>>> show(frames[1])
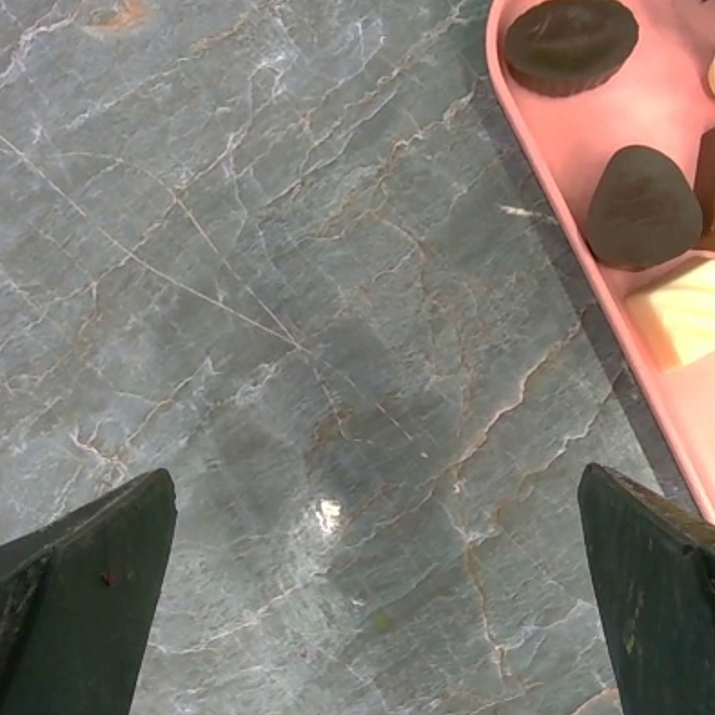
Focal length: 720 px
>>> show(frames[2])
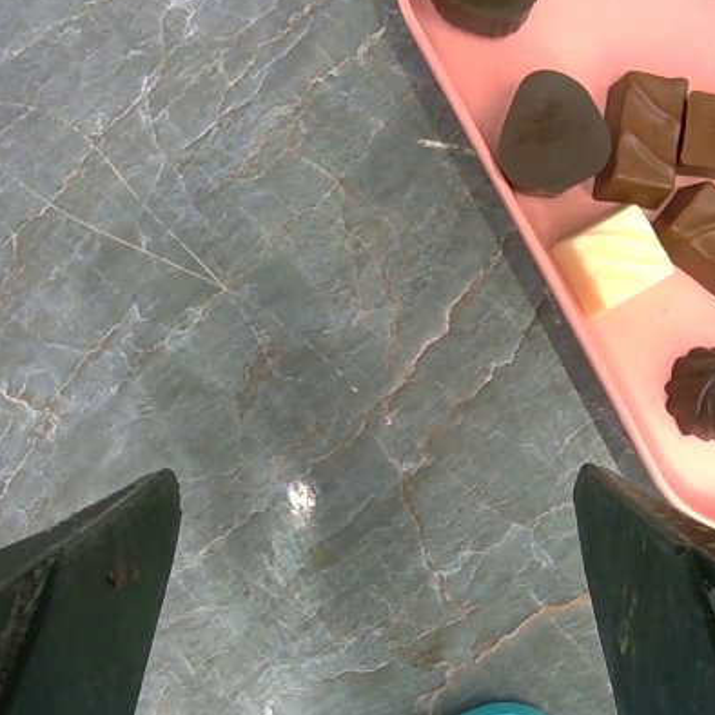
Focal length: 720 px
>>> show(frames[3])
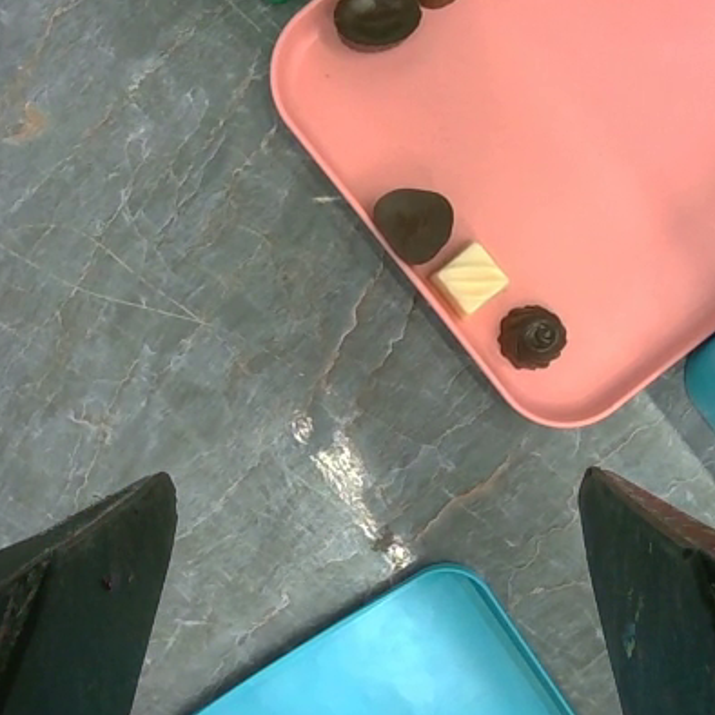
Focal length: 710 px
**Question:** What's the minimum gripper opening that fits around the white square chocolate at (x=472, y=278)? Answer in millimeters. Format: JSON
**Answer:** {"result_mm": 26}

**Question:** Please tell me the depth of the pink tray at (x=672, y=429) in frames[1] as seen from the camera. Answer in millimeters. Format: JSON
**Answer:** {"result_mm": 203}

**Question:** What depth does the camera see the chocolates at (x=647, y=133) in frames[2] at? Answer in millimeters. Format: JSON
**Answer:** {"result_mm": 203}

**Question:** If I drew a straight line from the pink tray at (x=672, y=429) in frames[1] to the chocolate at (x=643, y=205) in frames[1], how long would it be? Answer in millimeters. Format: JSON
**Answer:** {"result_mm": 63}

